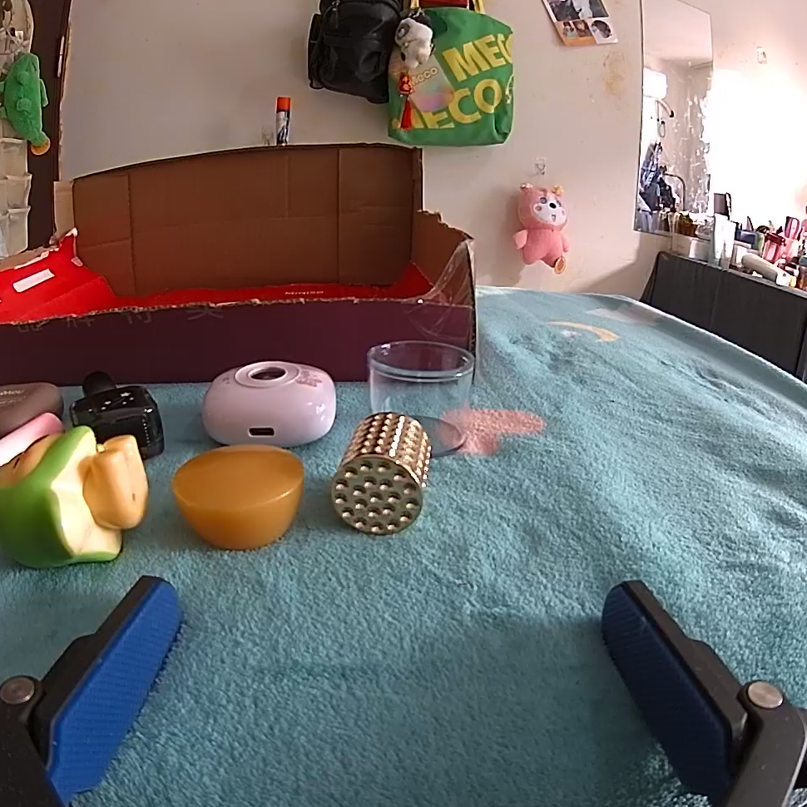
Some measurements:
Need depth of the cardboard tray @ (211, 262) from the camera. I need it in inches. 17.8 inches
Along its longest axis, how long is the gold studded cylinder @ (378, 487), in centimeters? 3.6 centimeters
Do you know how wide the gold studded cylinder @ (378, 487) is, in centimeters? 2.3 centimeters
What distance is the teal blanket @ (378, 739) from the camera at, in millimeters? 82 millimeters
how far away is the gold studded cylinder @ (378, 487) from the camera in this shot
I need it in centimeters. 13.4 centimeters
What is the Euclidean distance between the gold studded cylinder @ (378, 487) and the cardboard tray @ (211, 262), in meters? 0.405 meters
